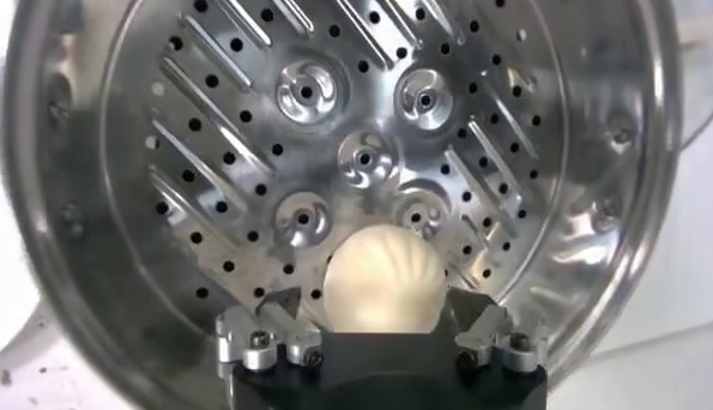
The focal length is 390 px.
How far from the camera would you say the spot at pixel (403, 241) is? Depth: 214 mm.
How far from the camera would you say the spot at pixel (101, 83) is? Depth: 176 mm.
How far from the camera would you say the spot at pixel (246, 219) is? Depth: 222 mm.
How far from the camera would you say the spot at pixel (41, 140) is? Depth: 141 mm.
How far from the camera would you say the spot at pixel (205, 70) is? Depth: 202 mm.
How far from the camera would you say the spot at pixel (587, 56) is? Depth: 223 mm.
